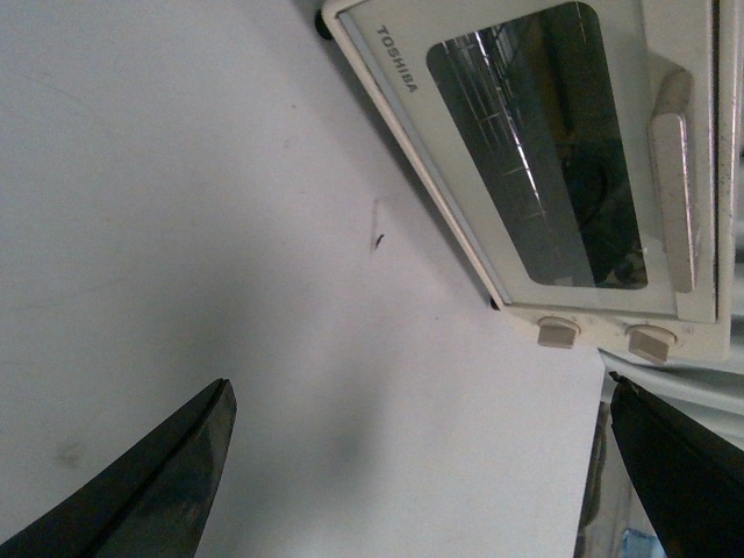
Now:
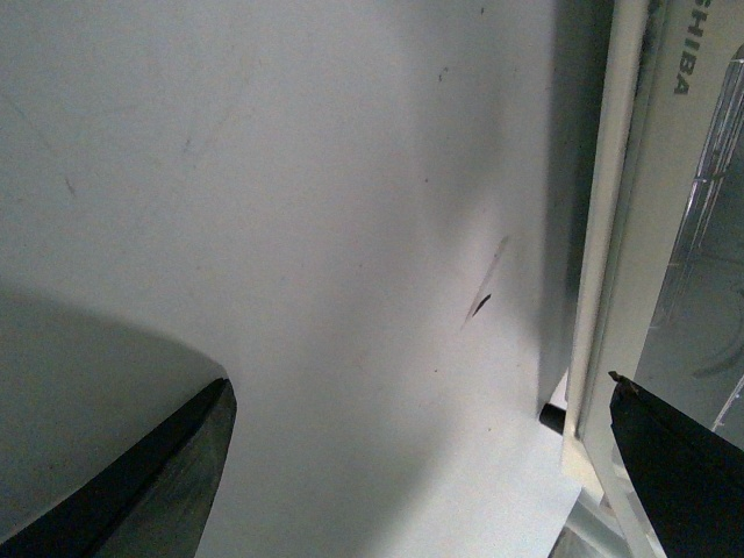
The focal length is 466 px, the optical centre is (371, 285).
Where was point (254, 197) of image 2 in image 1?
[224, 231]
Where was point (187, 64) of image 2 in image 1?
[184, 198]
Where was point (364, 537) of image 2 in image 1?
[361, 388]
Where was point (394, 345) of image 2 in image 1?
[325, 276]
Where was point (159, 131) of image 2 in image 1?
[184, 222]
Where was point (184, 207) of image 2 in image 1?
[201, 244]
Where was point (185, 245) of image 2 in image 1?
[206, 257]
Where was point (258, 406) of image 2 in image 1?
[262, 315]
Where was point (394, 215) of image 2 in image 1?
[292, 215]
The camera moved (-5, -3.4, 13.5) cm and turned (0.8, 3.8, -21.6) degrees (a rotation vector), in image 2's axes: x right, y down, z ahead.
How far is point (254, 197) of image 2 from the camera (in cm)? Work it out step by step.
In image 1: (224, 231)
Lens distortion: small
Corrected for the turn = (224, 231) rotated by (-0.8, -3.8, 21.6) degrees = (220, 179)
Parallax in x = 220 - 254 = -34 px
Pixels from centre = 220 - 371 = -151 px
Depth = (focal length * move right - pixels from centre * move ahead) / parallax = (466 * (-5) - (-151) * 13.5) / (-34) = (-2330 - (-2038.5)) / (-34) = -291.5 / (-34) = 8.6 cm
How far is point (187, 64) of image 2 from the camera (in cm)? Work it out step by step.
In image 1: (184, 198)
Lens distortion: small
Corrected for the turn = (184, 198) rotated by (-0.8, -3.8, 21.6) degrees = (194, 132)
Parallax in y = 132 - 64 = 68 px
Pixels from centre = 132 - 285 = -153 px
Depth = (focal length * move down - pixels from centre * move ahead) / parallax = (466 * (-3.4) - (-153) * 13.5) / 68 = (-1584.4 - (-2065.5)) / 68 = 481.1 / 68 = 7.1 cm
